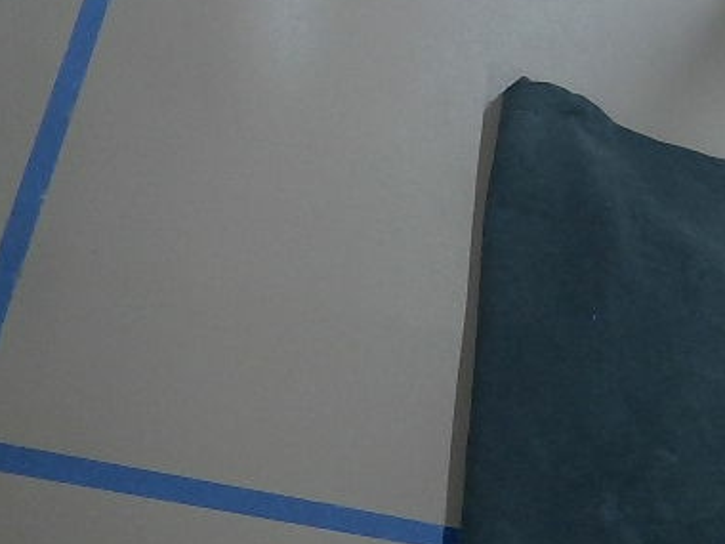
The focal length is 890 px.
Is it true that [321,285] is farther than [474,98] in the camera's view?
No

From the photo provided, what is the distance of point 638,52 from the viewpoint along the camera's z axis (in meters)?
0.49

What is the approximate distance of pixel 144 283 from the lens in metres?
0.36

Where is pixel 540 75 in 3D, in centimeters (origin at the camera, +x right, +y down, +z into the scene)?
(9.3, -10.3, 46.1)

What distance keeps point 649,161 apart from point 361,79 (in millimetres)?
162

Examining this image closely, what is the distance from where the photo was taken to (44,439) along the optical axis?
33.3cm

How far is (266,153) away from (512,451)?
0.17 m

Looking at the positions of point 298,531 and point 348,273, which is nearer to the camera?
point 298,531

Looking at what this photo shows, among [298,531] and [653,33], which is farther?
[653,33]

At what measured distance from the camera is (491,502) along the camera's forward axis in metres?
0.37

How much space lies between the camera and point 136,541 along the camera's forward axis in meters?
0.33

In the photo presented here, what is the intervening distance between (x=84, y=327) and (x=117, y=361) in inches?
0.71

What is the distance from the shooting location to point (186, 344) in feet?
1.18

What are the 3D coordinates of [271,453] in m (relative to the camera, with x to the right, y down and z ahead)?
(-0.036, 0.073, 0.358)

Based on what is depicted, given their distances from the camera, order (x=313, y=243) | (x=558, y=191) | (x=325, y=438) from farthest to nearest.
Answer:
(x=558, y=191) → (x=313, y=243) → (x=325, y=438)

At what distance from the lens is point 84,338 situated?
0.35 m

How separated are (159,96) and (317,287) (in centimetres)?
10.6

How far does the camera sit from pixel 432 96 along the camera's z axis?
1.425 ft

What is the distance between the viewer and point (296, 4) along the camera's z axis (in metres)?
0.42

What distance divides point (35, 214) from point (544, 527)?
0.810 ft

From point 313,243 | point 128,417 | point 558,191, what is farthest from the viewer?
point 558,191

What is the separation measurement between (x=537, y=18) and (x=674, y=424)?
22.4 centimetres

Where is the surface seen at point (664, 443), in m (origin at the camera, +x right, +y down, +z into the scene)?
(0.144, 0.082, 0.414)
